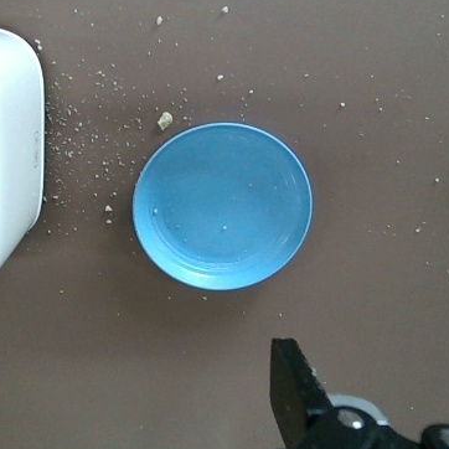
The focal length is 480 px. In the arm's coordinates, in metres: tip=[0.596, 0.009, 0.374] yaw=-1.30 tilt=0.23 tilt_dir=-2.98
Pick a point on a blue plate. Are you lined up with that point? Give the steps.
Blue plate: pixel (222, 200)
Where the gripper would land: (159, 117)
Gap right in the picture ~ 0.069 m
Gap up in the picture ~ -0.094 m
Picture right, in the arm's axes = (cos(yaw), sin(yaw)) = (cos(-1.30), sin(-1.30)) = (0.267, -0.964)
Picture up, in the arm's axes = (-sin(yaw), cos(yaw)) = (0.964, 0.267)
Move = gap right * picture right + gap up * picture up = 0.069 * (0.267, -0.964) + (-0.094) * (0.964, 0.267) = (-0.072, -0.092) m
Target = tip + move = (0.596, 0.009) + (-0.072, -0.092) = (0.524, -0.083) m
Length of the move = sqrt((-0.072)**2 + (-0.092)**2) = 0.117 m
Lined up (within 0.02 m)? 0.117 >= 0.02, so no
